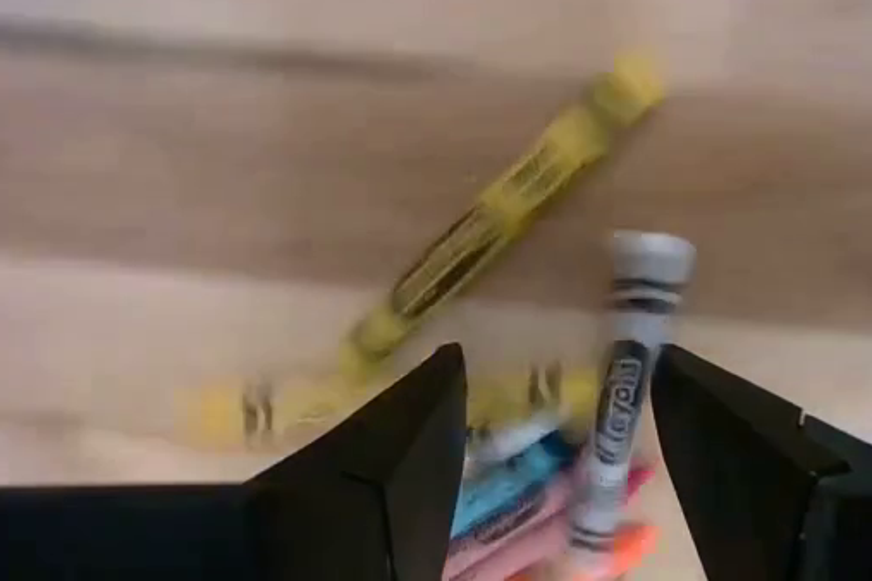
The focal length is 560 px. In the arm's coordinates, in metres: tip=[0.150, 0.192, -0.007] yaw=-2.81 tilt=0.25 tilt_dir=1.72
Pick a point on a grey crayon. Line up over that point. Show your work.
Grey crayon: at (623, 384)
Going straight down, the gripper lands at: (567, 346)
Error right in the image ~ 0.011 m
Error up in the image ~ -0.006 m
Image right, in the arm's axes = (cos(yaw), sin(yaw)) = (cos(-2.81), sin(-2.81)) = (-0.946, -0.326)
Image up, in the arm's axes = (-sin(yaw), cos(yaw)) = (0.326, -0.946)
Move = error right * image right + error up * image up = 0.011 * (-0.946, -0.326) + (-0.006) * (0.326, -0.946) = (-0.012, 0.002) m
Target = tip + move = (0.150, 0.192) + (-0.012, 0.002) = (0.138, 0.194) m
Length of the move = sqrt((-0.012)**2 + 0.002**2) = 0.012 m
Lined up already (within 0.02 m)? 0.012 < 0.02, so yes
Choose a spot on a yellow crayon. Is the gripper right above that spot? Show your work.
Yellow crayon: at (501, 207)
Going straight down, the gripper lands at: (567, 346)
Error right in the image ~ -0.013 m
Error up in the image ~ 0.033 m
Image right, in the arm's axes = (cos(yaw), sin(yaw)) = (cos(-2.81), sin(-2.81)) = (-0.946, -0.326)
Image up, in the arm's axes = (-sin(yaw), cos(yaw)) = (0.326, -0.946)
Move = error right * image right + error up * image up = -0.013 * (-0.946, -0.326) + 0.033 * (0.326, -0.946) = (0.023, -0.027) m
Target = tip + move = (0.150, 0.192) + (0.023, -0.027) = (0.173, 0.165) m
Length of the move = sqrt(0.023**2 + (-0.027)**2) = 0.035 m
Lined up (within 0.02 m)? 0.035 >= 0.02, so no
